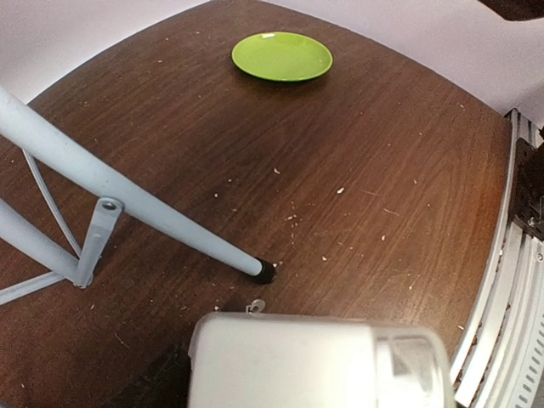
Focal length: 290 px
**Question:** Has the plate at (281, 56) got more than 0.6 m of space between it and the camera?
(A) No (B) Yes
**Answer:** A

**Question:** Quick sanity check: point (505, 105) more than 0.3 m out from the camera?
(A) No (B) Yes
**Answer:** B

**Question:** what is distance of point (456, 32) to the camera
(A) 0.402 m (B) 0.119 m (C) 0.268 m (D) 0.178 m
**Answer:** A

**Question:** Of point (153, 318) and point (99, 95), which lies nearer to the camera?
(A) point (99, 95) (B) point (153, 318)
**Answer:** B

**Question:** Does the gap between the lens and point (173, 73) exceed 0.23 m?
(A) Yes (B) No
**Answer:** A

**Question:** What's the depth of point (128, 218) in this frame?
(A) 0.086 m (B) 0.179 m (C) 0.258 m (D) 0.124 m
**Answer:** C

**Question:** I need to know if point (323, 191) is closer than 0.6 m to the camera.
(A) No (B) Yes
**Answer:** B

